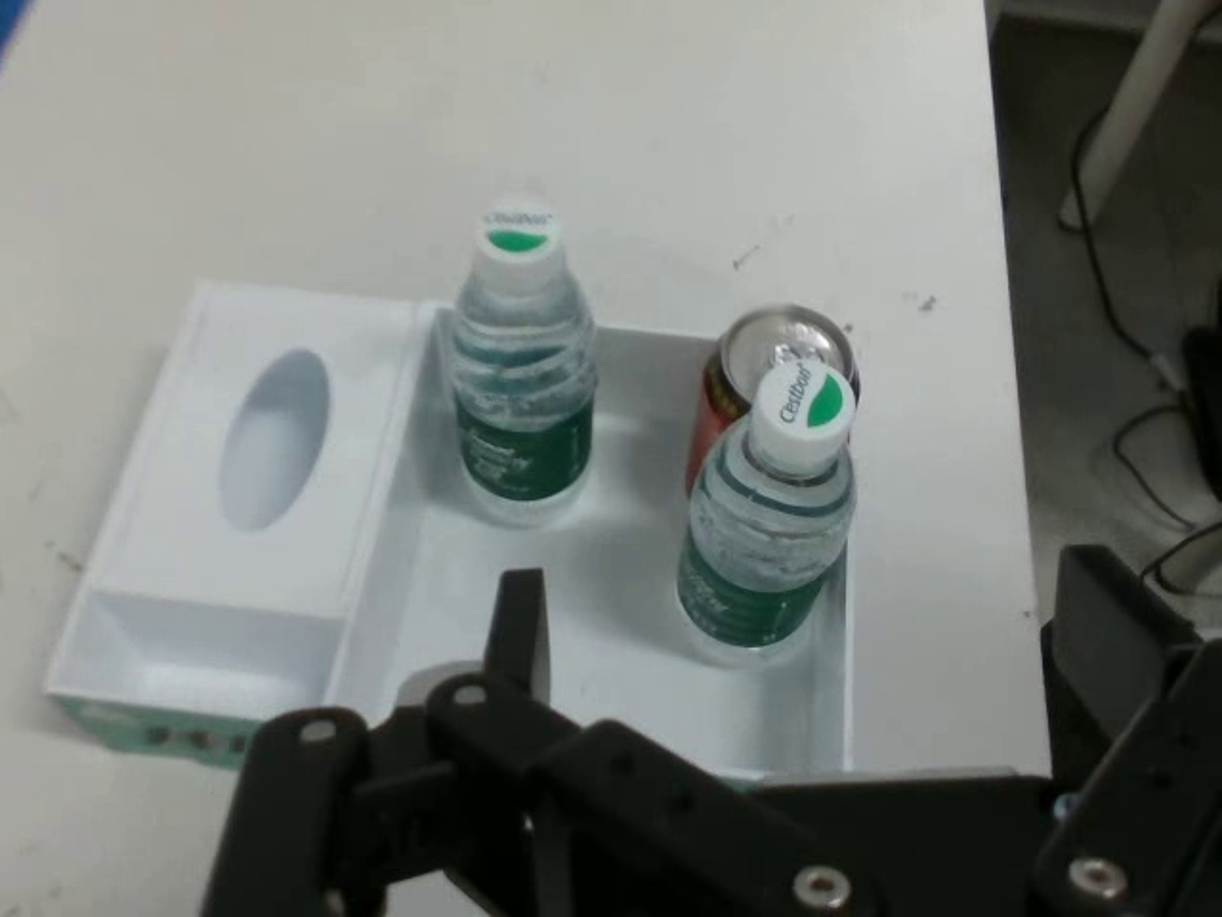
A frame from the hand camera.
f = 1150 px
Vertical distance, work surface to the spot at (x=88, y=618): 7.0 centimetres
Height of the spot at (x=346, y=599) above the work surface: 7.8 centimetres
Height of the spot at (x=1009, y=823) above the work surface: 37.9 centimetres
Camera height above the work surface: 49.2 centimetres
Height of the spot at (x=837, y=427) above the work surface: 18.9 centimetres
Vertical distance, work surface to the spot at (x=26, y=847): 0.0 centimetres
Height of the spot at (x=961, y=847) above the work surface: 38.1 centimetres
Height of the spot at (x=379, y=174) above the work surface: 0.0 centimetres
